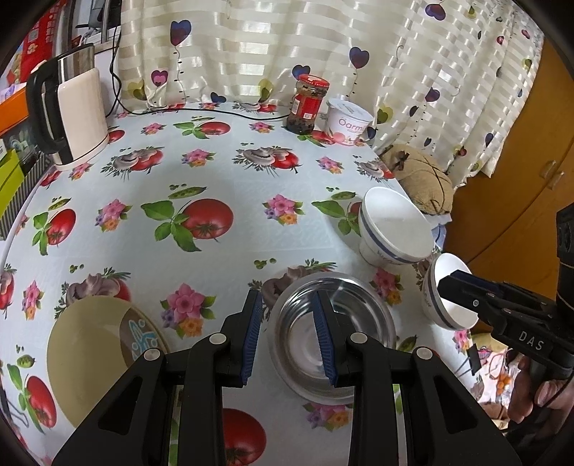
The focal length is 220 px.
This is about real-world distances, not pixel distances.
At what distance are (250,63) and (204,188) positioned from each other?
363mm

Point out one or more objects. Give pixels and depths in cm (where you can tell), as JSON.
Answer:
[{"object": "steel bowl", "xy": [297, 340], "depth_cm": 20.7}, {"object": "electric kettle", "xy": [75, 115]}, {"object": "yogurt tub", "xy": [350, 122], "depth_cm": 42.0}, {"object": "red-lidded jar", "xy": [307, 106], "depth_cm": 39.6}]

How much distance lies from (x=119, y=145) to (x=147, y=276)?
31.4 centimetres

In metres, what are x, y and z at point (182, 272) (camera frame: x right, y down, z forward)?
(-0.111, 0.035, 0.218)

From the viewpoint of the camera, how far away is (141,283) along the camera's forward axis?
0.198 m

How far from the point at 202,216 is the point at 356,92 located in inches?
21.07

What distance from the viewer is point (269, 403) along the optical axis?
164 mm

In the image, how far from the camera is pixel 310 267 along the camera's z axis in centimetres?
26.0

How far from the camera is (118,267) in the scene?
199 millimetres

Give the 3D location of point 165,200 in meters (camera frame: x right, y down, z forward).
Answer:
(-0.164, -0.056, 0.267)

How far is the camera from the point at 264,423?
15.1 cm

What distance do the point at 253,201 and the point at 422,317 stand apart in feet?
0.946

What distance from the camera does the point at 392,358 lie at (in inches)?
2.66

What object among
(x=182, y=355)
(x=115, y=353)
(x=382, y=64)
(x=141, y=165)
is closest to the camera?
(x=182, y=355)

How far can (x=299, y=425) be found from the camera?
15.4cm

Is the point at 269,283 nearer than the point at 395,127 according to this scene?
Yes

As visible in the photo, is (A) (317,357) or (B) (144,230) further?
(B) (144,230)

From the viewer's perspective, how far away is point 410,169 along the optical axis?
0.579m
